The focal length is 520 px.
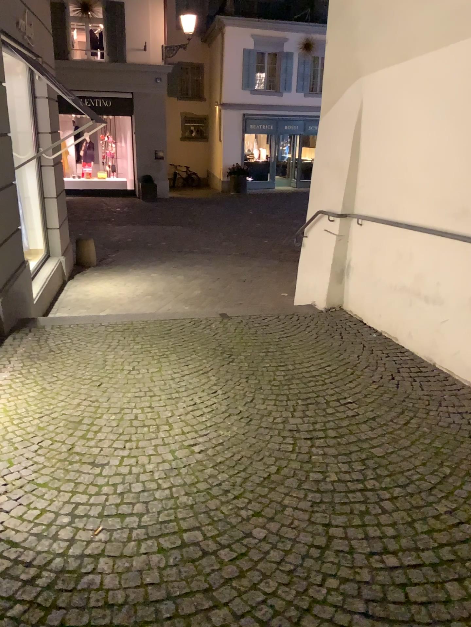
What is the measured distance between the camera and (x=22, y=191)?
4645 mm

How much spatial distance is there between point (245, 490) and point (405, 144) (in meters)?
2.68

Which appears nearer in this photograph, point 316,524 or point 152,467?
point 316,524

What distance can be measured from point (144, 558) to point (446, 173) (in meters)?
2.72

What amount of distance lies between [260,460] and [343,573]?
71 cm

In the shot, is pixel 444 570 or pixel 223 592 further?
pixel 444 570

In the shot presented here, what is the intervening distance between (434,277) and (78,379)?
233cm

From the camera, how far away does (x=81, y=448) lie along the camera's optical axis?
7.75ft

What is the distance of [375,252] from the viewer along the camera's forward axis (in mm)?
4117

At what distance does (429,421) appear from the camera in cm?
268

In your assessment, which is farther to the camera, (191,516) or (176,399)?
(176,399)

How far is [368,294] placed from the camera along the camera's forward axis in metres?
4.26

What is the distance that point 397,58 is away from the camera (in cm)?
367

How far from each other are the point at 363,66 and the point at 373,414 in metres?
2.91

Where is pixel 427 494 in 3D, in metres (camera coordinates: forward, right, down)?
(2.09, 0.77, 0.76)

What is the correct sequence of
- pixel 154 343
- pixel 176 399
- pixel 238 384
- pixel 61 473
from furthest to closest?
pixel 154 343
pixel 238 384
pixel 176 399
pixel 61 473

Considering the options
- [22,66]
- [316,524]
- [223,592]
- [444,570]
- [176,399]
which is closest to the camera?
[223,592]

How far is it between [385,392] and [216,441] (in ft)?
3.69

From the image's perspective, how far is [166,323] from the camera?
432cm

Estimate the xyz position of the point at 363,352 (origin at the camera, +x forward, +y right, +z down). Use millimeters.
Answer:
(3662, 908, 326)

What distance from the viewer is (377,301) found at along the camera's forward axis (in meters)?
4.11

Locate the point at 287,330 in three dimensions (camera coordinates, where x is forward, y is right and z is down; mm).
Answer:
(4176, 423, 194)

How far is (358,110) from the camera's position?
431 cm
